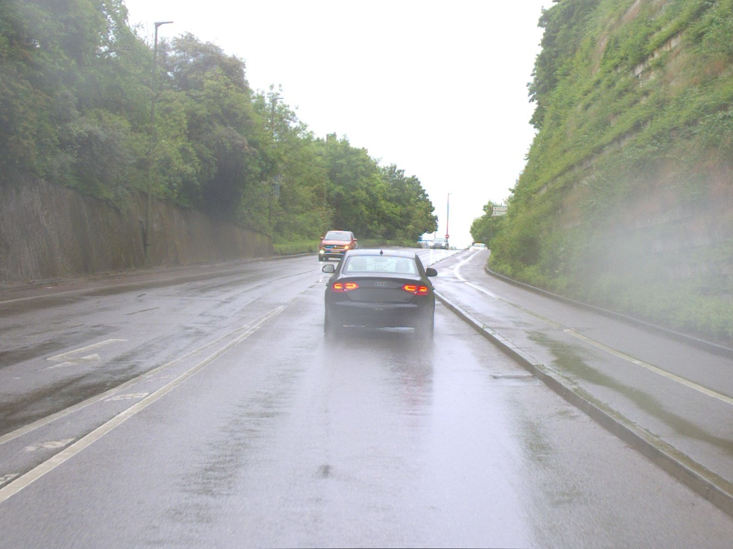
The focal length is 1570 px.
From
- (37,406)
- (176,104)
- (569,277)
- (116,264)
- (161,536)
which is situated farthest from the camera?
(176,104)

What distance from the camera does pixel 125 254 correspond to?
152 feet

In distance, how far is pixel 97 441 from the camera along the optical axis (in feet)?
38.8

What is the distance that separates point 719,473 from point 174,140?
142 feet

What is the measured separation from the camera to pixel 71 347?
68.2 feet

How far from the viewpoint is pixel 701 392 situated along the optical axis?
15854 millimetres

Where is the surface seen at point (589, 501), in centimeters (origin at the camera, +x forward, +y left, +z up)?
(952, -135, -137)

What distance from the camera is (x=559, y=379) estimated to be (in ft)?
57.4

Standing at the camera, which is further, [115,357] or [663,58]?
[663,58]

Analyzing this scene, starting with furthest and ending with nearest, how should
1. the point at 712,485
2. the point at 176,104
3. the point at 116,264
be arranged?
the point at 176,104, the point at 116,264, the point at 712,485

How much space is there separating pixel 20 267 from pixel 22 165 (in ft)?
9.06

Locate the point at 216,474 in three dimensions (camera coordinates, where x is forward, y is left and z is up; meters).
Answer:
(10.27, 0.98, -1.30)

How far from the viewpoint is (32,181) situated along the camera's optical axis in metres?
38.4

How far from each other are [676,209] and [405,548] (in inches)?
984

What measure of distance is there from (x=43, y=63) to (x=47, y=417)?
83.8 ft

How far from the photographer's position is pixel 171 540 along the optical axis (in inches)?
324

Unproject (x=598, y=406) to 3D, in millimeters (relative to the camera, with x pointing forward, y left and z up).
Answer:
(14705, -2173, -1233)

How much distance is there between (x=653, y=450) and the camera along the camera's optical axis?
462 inches

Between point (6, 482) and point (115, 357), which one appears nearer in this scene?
point (6, 482)

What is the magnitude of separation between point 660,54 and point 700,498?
33.2 meters

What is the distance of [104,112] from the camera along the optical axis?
159 ft

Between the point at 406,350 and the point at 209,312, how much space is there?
719 centimetres

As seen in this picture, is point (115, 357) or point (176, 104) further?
point (176, 104)
